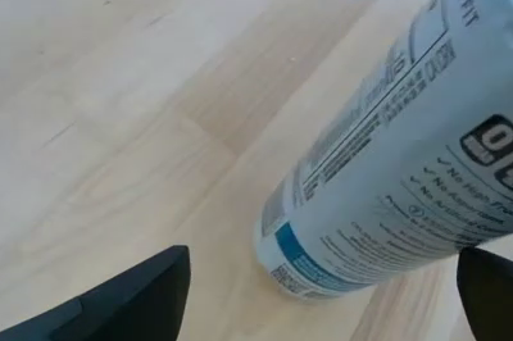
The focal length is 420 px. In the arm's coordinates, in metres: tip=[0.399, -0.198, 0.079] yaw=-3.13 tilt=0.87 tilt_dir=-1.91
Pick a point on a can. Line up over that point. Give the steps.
Can: at (512, 121)
Going straight down, the gripper lands at: (234, 311)
Error right in the picture: about 0.012 m
Error up in the picture: about 0.012 m
Picture right, in the arm's axes = (cos(yaw), sin(yaw)) = (cos(-3.13), sin(-3.13)) = (-1.000, -0.012)
Picture up, in the arm's axes = (-sin(yaw), cos(yaw)) = (0.012, -1.000)
Move = error right * picture right + error up * picture up = 0.012 * (-1.000, -0.012) + 0.012 * (0.012, -1.000) = (-0.012, -0.012) m
New position = tip + move = (0.399, -0.198) + (-0.012, -0.012) = (0.387, -0.210) m
Distance to move = sqrt((-0.012)^2 + (-0.012)^2) = 0.017 m
Lined up to begin with (within 0.02 m)? 0.017 < 0.02, so yes
